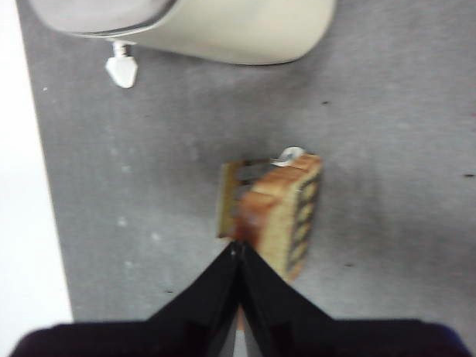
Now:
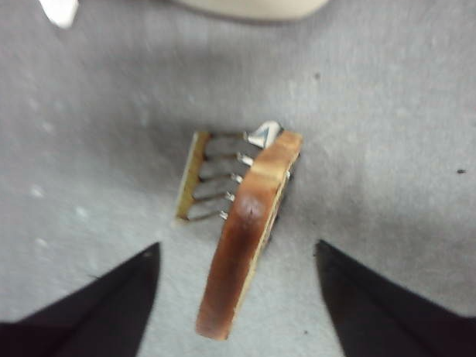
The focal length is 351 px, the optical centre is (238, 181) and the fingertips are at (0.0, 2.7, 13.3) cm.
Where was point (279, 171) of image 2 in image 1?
[276, 189]
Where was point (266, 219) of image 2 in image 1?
[263, 228]
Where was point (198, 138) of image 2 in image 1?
[228, 167]
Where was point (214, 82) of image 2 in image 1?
[243, 118]
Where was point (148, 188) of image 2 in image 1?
[203, 212]
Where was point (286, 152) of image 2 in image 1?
[292, 172]
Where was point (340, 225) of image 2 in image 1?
[366, 235]
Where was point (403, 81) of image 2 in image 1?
[401, 98]
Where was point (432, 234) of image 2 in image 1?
[452, 238]
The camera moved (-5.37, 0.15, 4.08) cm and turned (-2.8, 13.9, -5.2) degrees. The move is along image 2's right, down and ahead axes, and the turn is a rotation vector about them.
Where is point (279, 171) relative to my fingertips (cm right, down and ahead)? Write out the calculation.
Match in image 1: (276, 189)
Lens distortion: small
Without the rotation = (276, 189) rotated by (2.8, -13.9, 5.2) degrees = (190, 171)
Shift in x = 190 − 279 = -89 px
Pixels from centre = 190 − 238 = -48 px
Depth = (focal length × move right − pixels from centre × move ahead) ÷ shift = (351 × (-5.37) − (-48) × 4.08) ÷ (-89) = (-1884.87 − (-195.84)) ÷ (-89) = -1689.03 ÷ (-89) = 19.0 cm
Right of the camera = (x − centre x) × depth ÷ focal length = (279 − 238) × 19.0 ÷ 351 = 2.2 cm
Down from the camera = (y − centre y) × depth ÷ focal length = (171 − 181) × 19.0 ÷ 351 = -0.5 cm
Offset = (right, down, depth) − fingertips = (2.2, -0.5, 19.0) − (0.0, 2.7, 13.3) = (2.2, -3.2, 5.7) cm
Is that point where the fingertips would close? no
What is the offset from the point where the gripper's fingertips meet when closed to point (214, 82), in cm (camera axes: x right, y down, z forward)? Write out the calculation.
Match in image 1: (243, 118)
Lens distortion: small
Without the rotation = (243, 118) rotated by (2.8, -13.9, 5.2) degrees = (163, 95)
Shift in x = 163 − 214 = -51 px
Pixels from centre = 163 − 238 = -75 px
Depth = (focal length × move right − pixels from centre × move ahead) ÷ shift = (351 × (-5.37) − (-75) × 4.08) ÷ (-51) = (-1884.87 − (-306)) ÷ (-51) = -1578.87 ÷ (-51) = 31.0 cm
Right of the camera = (x − centre x) × depth ÷ focal length = (214 − 238) × 31.0 ÷ 351 = -2.1 cm
Down from the camera = (y − centre y) × depth ÷ focal length = (82 − 181) × 31.0 ÷ 351 = -8.7 cm
Offset = (right, down, depth) − fingertips = (-2.1, -8.7, 31.0) − (0.0, 2.7, 13.3) = (-2.1, -11.4, 17.7) cm
Is that point where the fingertips would close? no
